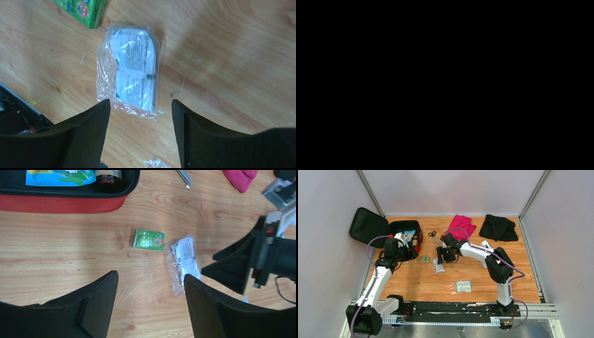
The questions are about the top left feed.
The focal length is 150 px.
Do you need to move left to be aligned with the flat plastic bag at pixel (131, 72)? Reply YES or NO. YES
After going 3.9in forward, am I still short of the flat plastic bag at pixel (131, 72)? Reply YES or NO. NO
